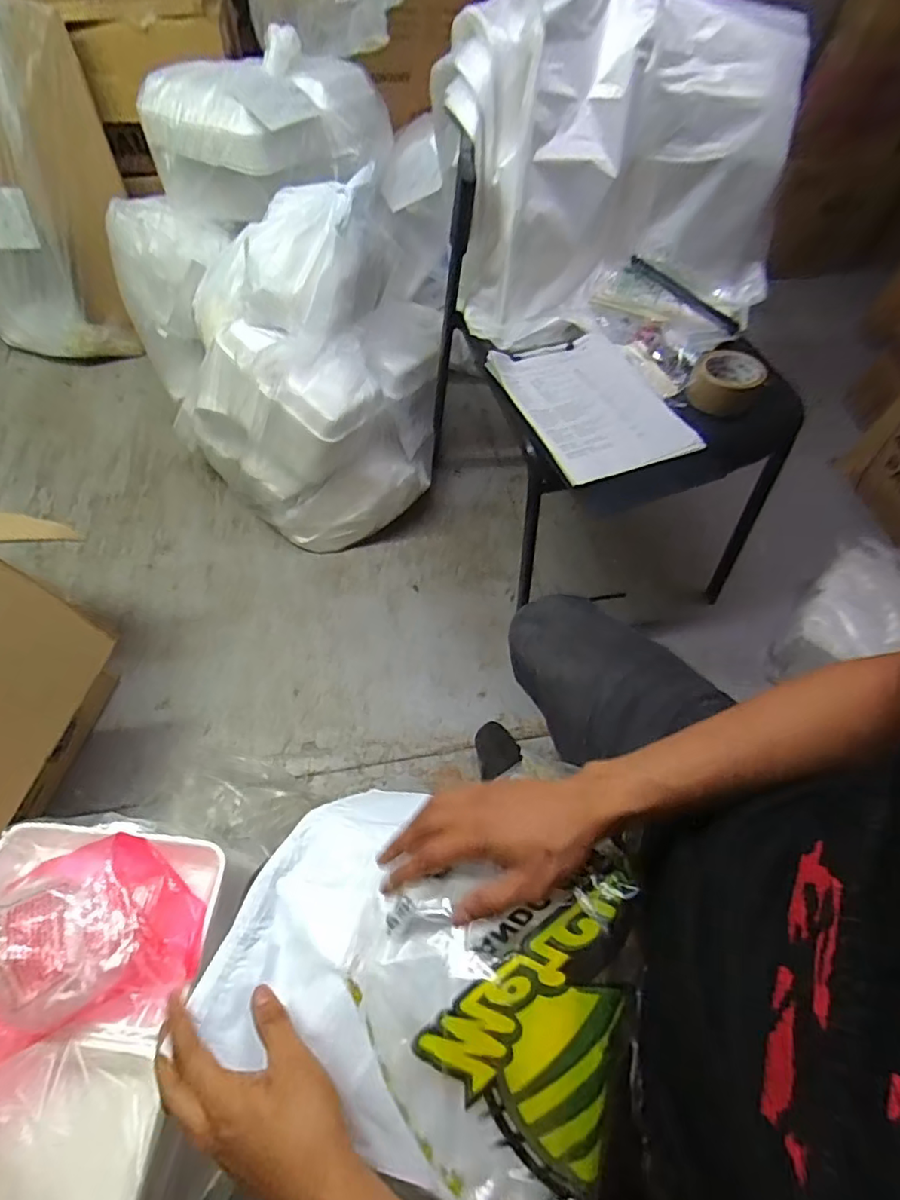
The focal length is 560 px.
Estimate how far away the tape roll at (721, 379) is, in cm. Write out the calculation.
Opposite edges: (689, 379), (767, 379)
Actual size ≈ 12.0 cm
Size in the image = 767 - 689 = 78 px
Depth = focal length * actual size / size in the image = 560 * 12.0 / 78 = 86.2 cm
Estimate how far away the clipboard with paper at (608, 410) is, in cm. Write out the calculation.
Opposite edges: (488, 353), (704, 447)
Actual size ≈ 35.6 cm
Size in the image = sqrt((704 - 488)^2 + (447 - 353)^2) = 236 px
Depth = focal length * actual size / size in the image = 560 * 35.6 / 236 = 84.5 cm
